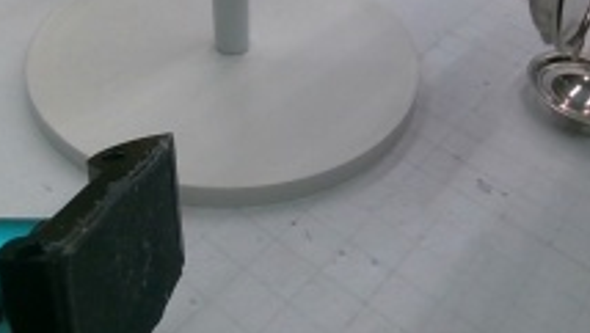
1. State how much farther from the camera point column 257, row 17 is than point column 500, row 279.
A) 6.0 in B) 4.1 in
B) 4.1 in
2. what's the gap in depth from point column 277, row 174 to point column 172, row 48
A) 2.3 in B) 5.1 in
A) 2.3 in
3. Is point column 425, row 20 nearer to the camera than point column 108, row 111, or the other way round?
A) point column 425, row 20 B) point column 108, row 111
B) point column 108, row 111
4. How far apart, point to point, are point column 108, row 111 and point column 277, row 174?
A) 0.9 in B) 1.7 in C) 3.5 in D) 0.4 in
C) 3.5 in
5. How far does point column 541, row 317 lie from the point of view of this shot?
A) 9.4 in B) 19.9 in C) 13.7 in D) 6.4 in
A) 9.4 in
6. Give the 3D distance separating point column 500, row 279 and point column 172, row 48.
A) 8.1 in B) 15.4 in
A) 8.1 in
